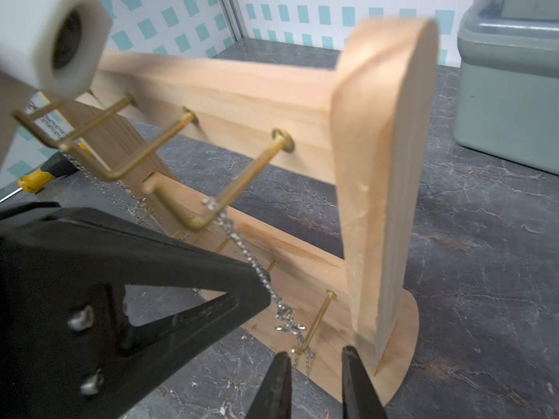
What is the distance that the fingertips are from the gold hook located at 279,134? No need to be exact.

~0.08 meters

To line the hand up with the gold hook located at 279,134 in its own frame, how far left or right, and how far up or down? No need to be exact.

left: 0.01 meters, up: 0.08 meters

